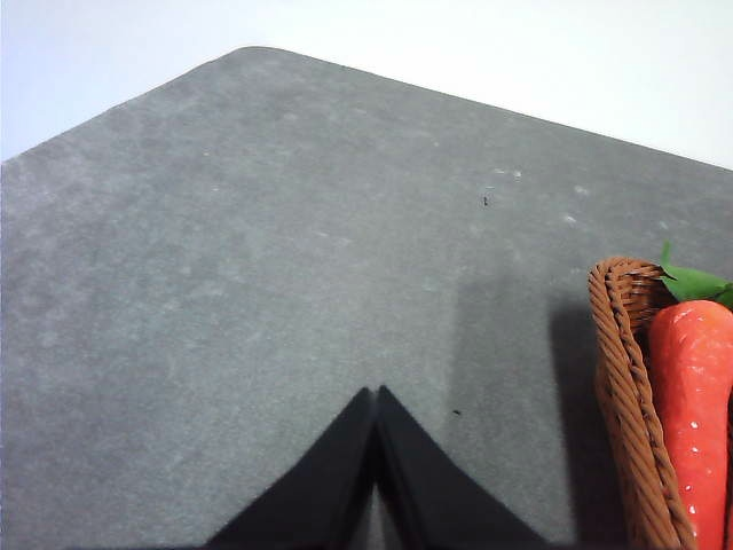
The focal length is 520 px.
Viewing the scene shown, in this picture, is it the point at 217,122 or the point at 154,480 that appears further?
the point at 217,122

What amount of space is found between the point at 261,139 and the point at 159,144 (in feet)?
0.301

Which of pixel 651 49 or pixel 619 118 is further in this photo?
pixel 619 118

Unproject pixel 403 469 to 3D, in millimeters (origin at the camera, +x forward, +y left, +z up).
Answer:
(87, -4, -33)

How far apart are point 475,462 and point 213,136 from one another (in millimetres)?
372

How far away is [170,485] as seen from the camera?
0.217 metres

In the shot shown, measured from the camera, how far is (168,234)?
0.352 metres

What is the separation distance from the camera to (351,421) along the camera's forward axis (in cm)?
10.7

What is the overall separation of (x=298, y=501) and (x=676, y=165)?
0.728 metres

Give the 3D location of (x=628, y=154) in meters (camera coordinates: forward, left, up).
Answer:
(0.671, -0.317, 0.154)

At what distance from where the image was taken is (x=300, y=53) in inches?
29.21

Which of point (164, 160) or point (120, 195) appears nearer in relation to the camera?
point (120, 195)

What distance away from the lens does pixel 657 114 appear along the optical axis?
2.256 ft

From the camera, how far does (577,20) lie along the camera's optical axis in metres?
0.647

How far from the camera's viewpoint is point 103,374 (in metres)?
0.253

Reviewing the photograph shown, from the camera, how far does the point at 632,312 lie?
0.993 feet

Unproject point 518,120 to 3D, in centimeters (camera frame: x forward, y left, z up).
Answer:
(69.2, -18.2, 20.4)

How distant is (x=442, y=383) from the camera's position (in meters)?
0.293

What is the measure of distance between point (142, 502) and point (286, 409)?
7.3 cm

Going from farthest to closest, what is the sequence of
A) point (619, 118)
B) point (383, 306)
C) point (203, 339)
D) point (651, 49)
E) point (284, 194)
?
point (619, 118) > point (651, 49) > point (284, 194) > point (383, 306) > point (203, 339)

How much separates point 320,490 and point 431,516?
1.8 centimetres

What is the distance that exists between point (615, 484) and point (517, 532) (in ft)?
0.739

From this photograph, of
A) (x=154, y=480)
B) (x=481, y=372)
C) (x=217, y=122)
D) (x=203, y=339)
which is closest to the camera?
(x=154, y=480)
